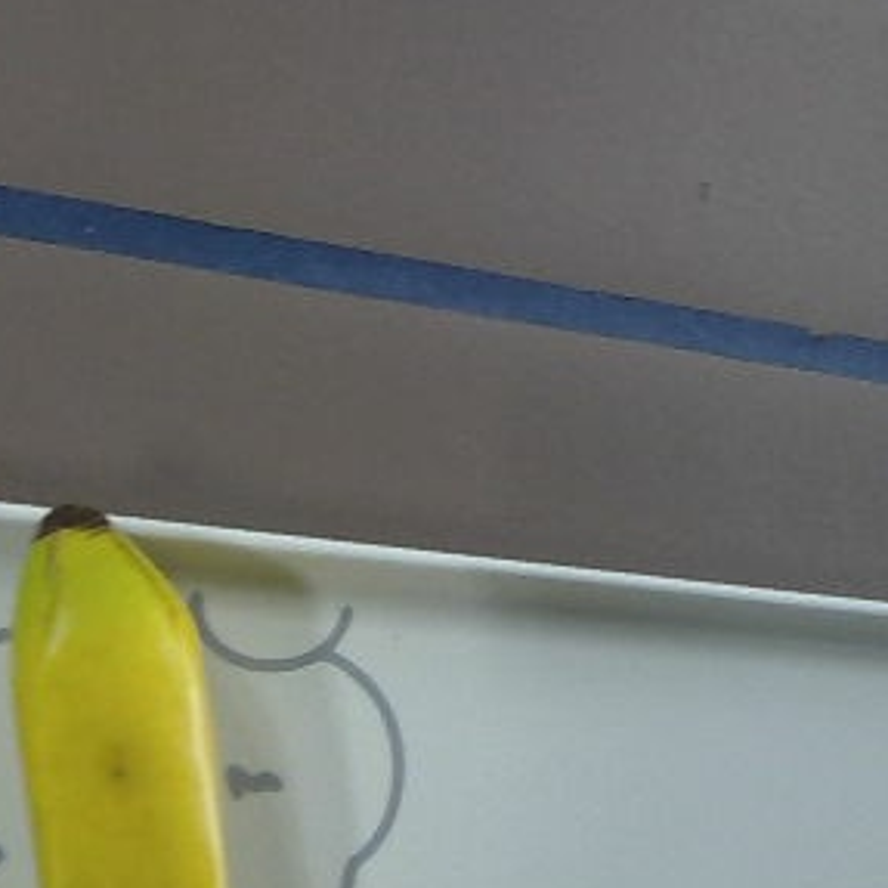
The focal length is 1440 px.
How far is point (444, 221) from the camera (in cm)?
30.6
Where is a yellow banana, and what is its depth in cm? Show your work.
Position in the image: (119, 744)
Edges: (25, 777), (216, 758)
Size in pixels = sqrt((216 - 25)^2 + (777 - 758)^2) = 192 px
True size: about 3.0 cm
Distance from the camera = focal length * true size / size in pixels = 1440 * 3.0 / 192 = 22.5 cm
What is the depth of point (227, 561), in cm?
27.4
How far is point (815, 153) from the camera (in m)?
0.336
